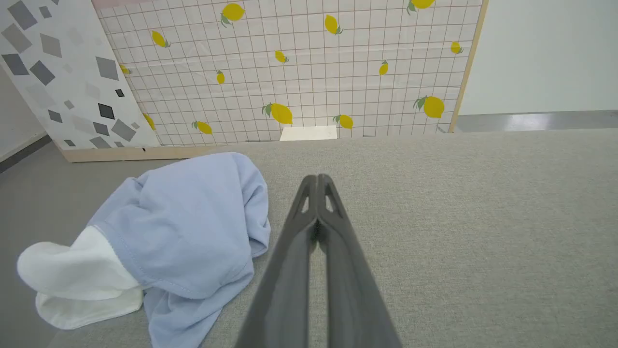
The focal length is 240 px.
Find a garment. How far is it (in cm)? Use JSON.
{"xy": [188, 227], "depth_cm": 19.9}
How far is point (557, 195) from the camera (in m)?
0.280
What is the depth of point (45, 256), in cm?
16.6
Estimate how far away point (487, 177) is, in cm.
31.9
